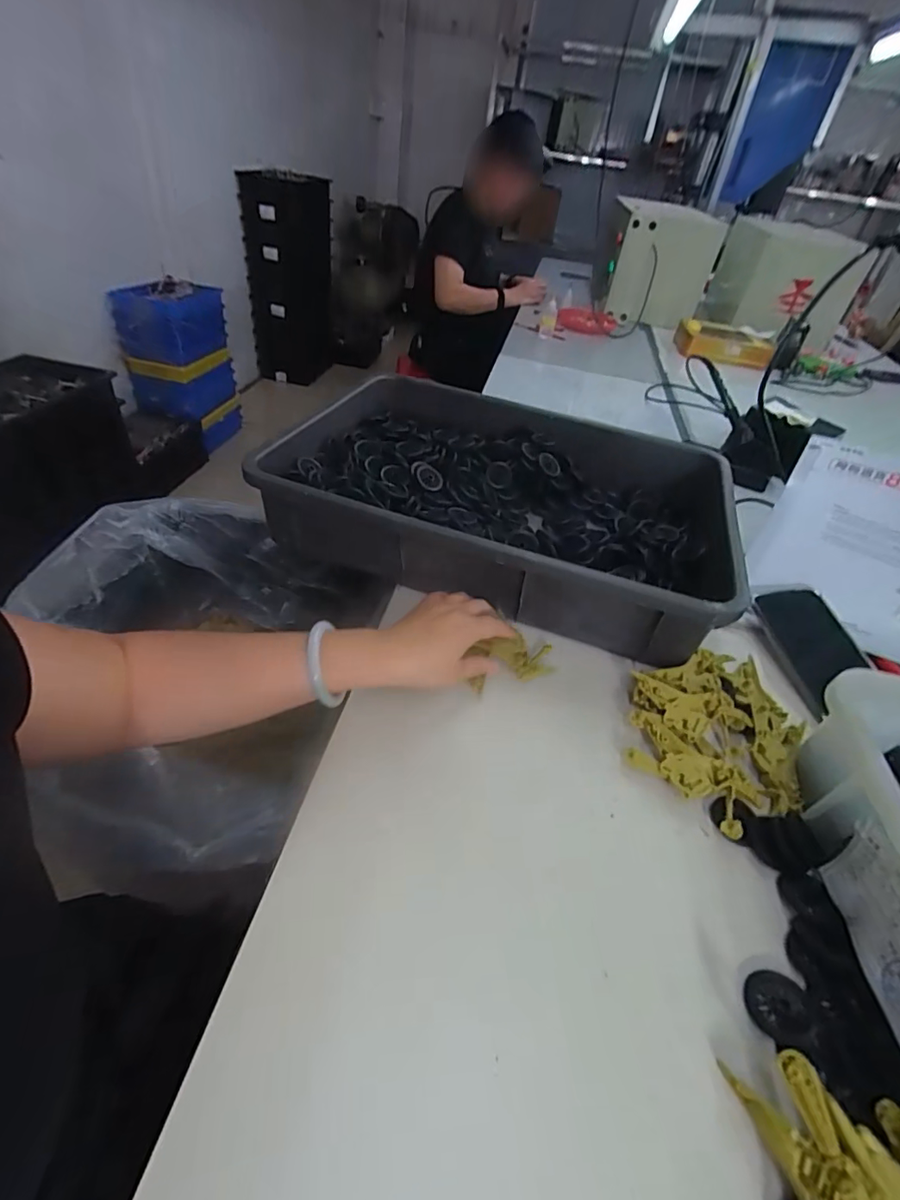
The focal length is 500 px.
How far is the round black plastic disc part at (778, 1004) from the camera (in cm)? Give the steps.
Edge pixels: (778, 972), (778, 1046)
True size ≈ 4.5 cm
Size in the image = 1046 − 972 = 74 px
Distance from the camera = focal length × true size ÷ size in the image = 500 × 4.5 ÷ 74 = 30.4 cm
